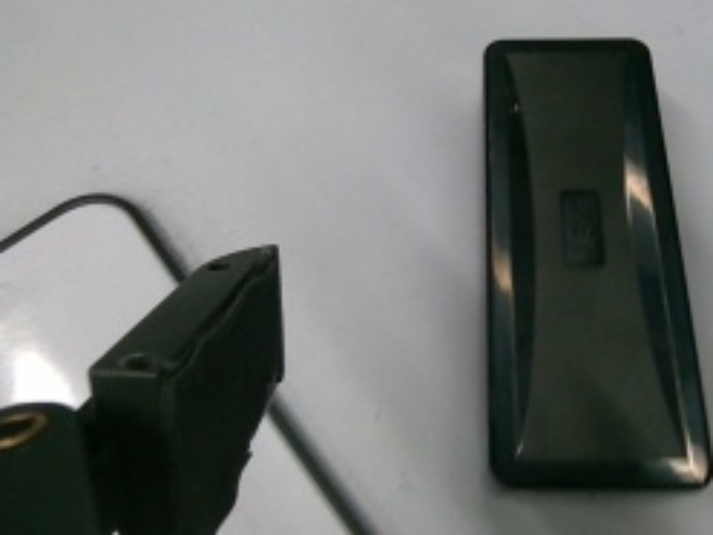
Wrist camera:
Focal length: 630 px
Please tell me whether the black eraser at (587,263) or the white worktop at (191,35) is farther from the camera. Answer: white worktop
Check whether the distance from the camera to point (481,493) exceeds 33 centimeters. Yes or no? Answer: no
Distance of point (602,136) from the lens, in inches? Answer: 6.1
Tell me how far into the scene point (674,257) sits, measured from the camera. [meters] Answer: 0.142
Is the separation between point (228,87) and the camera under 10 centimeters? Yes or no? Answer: no
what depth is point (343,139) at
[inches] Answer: 8.0
